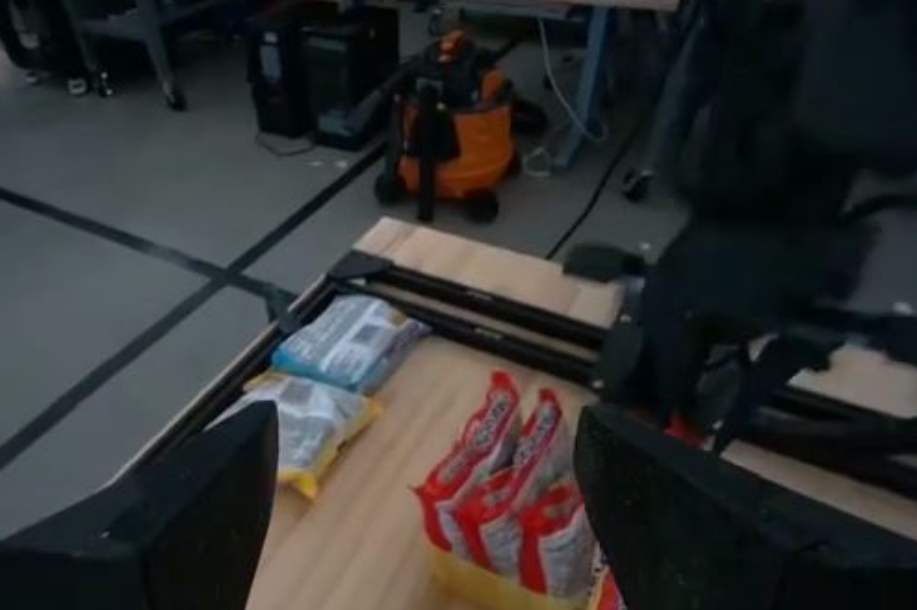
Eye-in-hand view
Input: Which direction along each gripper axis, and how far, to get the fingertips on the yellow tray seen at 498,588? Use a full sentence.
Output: The arm brings its fingertips to the yellow tray seen at 498,588 by translating the gripper 2.7 inches to the right, 9.8 inches down and 8.9 inches forward.
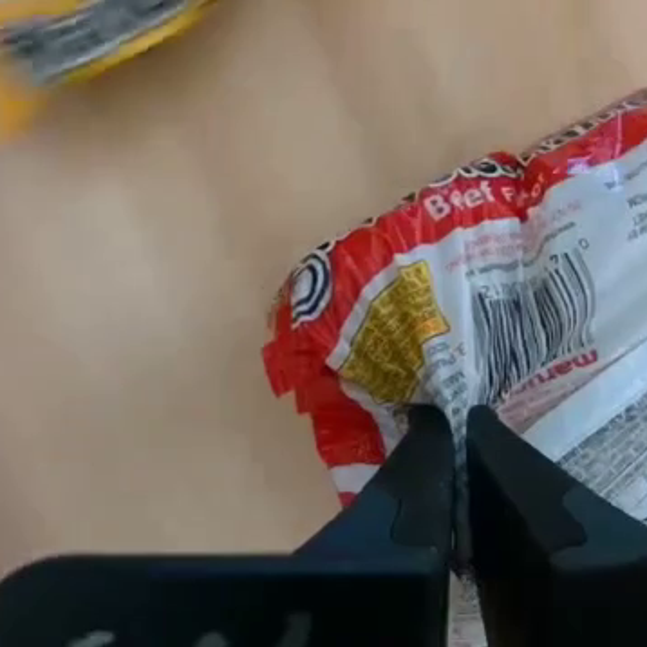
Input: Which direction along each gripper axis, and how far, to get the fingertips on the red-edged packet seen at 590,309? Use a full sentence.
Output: The arm brings its fingertips to the red-edged packet seen at 590,309 by translating the gripper 1.1 inches to the right, 0.7 inches up and 0.8 inches forward.
